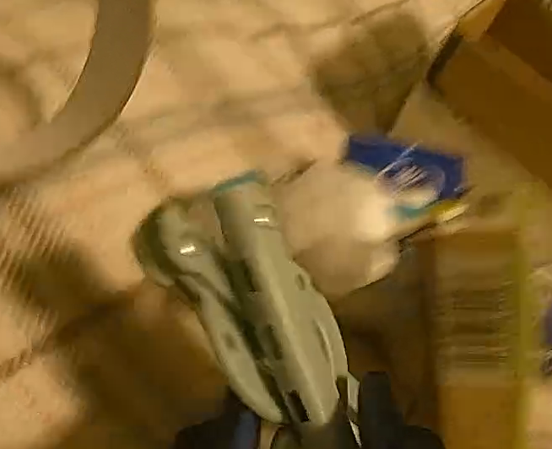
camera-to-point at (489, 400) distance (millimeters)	126
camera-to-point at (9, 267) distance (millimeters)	122
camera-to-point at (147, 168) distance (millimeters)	163
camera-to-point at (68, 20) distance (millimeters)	189
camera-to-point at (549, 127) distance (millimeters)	231
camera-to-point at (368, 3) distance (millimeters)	363
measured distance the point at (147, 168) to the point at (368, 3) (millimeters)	273
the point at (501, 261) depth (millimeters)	120
